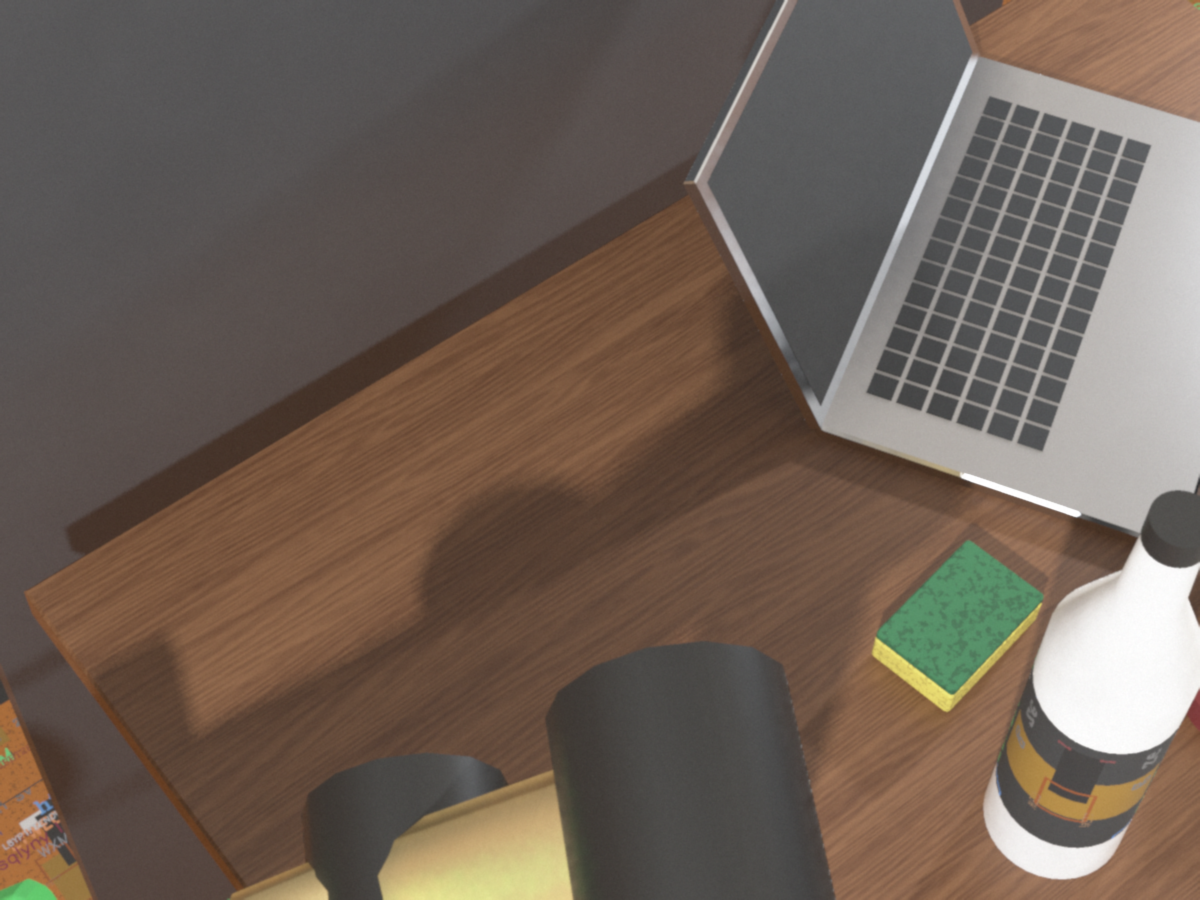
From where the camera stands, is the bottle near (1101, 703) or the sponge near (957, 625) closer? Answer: bottle
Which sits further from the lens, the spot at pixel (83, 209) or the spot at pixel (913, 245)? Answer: spot at pixel (913, 245)
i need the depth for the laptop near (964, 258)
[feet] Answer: 4.7
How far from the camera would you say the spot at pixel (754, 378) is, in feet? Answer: 4.6
